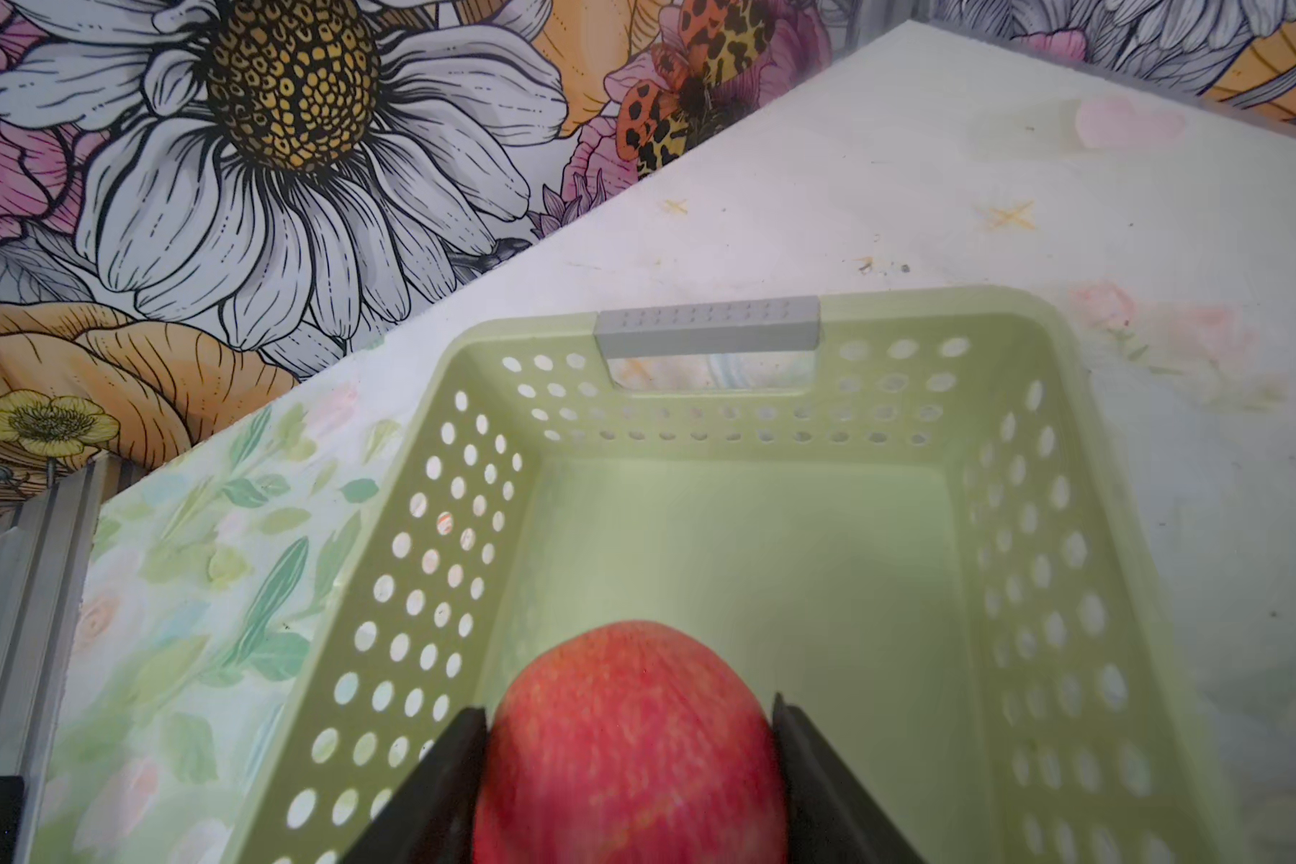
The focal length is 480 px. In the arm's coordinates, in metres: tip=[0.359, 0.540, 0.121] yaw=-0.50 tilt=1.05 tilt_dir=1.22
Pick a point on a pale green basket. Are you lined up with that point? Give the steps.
Pale green basket: pixel (432, 569)
Spot straight below the gripper: (634, 727)
Gap right in the image ~ -0.097 m
Gap up in the image ~ 0.056 m
Image right, in the arm's axes = (cos(yaw), sin(yaw)) = (cos(-0.50), sin(-0.50)) = (0.878, -0.479)
Image up, in the arm's axes = (-sin(yaw), cos(yaw)) = (0.479, 0.878)
Move = gap right * image right + gap up * image up = -0.097 * (0.878, -0.479) + 0.056 * (0.479, 0.878) = (-0.058, 0.096) m
Goal = tip + move = (0.359, 0.540) + (-0.058, 0.096) = (0.301, 0.636) m
Distance to move = sqrt((-0.058)**2 + 0.096**2) = 0.112 m
Lined up (within 0.02 m)? 0.112 >= 0.02, so no
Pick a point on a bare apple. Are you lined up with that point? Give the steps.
Bare apple: pixel (630, 747)
Spot straight below the gripper: (634, 727)
Gap right in the image ~ 0.005 m
Gap up in the image ~ -0.005 m
Image right, in the arm's axes = (cos(yaw), sin(yaw)) = (cos(-0.50), sin(-0.50)) = (0.878, -0.479)
Image up, in the arm's axes = (-sin(yaw), cos(yaw)) = (0.479, 0.878)
Move = gap right * image right + gap up * image up = 0.005 * (0.878, -0.479) + (-0.005) * (0.479, 0.878) = (0.002, -0.007) m
Goal = tip + move = (0.359, 0.540) + (0.002, -0.007) = (0.361, 0.533) m
Distance to move = sqrt(0.002**2 + (-0.007)**2) = 0.007 m
Lined up (within 0.02 m)? 0.007 < 0.02, so yes
